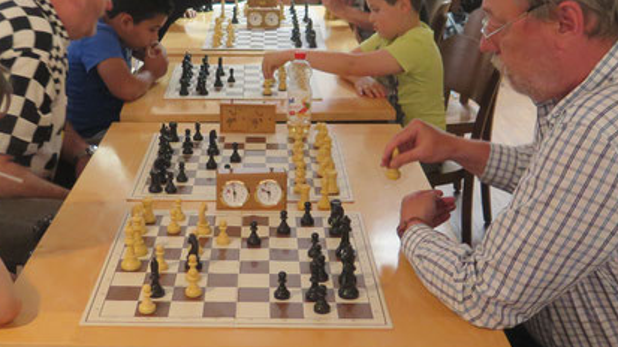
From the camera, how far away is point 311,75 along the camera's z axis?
2994mm

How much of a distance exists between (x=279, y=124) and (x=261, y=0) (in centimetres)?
171

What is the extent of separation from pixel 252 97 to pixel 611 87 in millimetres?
1442

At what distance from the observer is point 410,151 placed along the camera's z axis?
194 cm

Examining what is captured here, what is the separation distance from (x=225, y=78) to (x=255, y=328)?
5.45 feet

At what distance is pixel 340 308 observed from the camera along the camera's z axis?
1.43 m

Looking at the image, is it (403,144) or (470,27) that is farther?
(470,27)

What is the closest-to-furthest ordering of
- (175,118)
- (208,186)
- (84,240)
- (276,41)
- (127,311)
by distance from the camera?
(127,311), (84,240), (208,186), (175,118), (276,41)

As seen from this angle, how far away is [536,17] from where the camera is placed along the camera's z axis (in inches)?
58.2

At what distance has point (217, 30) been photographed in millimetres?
3561

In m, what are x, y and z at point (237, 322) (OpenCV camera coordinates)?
(-0.11, 0.23, 1.38)

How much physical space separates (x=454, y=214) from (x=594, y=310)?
7.54 ft

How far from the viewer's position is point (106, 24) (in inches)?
114

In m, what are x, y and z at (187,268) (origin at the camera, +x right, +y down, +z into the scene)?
(-0.21, 0.17, 1.55)

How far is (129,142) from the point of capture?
7.38 feet

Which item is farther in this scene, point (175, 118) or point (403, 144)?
point (175, 118)

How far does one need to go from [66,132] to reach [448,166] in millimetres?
1328

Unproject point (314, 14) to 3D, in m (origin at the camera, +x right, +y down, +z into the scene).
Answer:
(0.03, -0.79, 4.34)

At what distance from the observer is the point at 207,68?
2.92 m

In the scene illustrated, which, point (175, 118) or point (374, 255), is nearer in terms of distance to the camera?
point (374, 255)

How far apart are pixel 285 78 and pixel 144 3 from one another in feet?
1.71

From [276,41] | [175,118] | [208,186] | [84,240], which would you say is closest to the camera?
[84,240]

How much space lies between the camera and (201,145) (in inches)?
87.7
